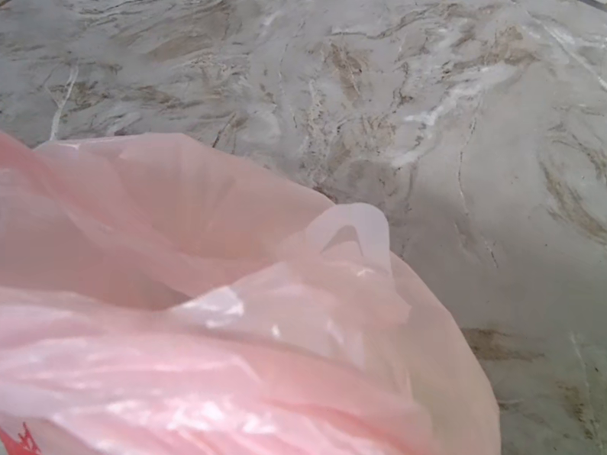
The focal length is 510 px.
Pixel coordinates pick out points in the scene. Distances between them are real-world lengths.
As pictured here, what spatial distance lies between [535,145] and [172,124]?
302 mm

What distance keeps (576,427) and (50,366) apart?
27.0cm

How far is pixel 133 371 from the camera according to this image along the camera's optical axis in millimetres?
94

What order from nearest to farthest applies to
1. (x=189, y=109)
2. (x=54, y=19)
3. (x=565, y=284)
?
1. (x=565, y=284)
2. (x=189, y=109)
3. (x=54, y=19)

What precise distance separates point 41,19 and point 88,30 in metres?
0.059

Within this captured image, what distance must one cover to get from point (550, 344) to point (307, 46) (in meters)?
0.335

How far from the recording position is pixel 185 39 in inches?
21.16

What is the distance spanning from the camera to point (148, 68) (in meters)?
0.524

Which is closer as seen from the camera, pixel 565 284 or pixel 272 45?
pixel 565 284

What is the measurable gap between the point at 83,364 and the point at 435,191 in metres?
0.312

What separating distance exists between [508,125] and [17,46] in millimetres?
481

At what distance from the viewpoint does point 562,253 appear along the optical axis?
319 millimetres

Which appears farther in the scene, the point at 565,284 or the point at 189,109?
the point at 189,109

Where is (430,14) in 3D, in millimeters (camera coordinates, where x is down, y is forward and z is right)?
(-185, 482, 122)

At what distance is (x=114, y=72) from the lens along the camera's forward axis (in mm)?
530

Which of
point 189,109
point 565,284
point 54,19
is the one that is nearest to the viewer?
point 565,284

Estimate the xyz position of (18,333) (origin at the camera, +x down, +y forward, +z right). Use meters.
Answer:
(0.017, 0.096, -0.046)

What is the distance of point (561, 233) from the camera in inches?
12.90

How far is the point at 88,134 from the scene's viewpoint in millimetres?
491

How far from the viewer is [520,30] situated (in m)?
0.444

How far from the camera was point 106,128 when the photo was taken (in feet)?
1.605

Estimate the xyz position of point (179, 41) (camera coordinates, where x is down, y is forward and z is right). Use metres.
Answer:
(-0.163, 0.538, -0.110)
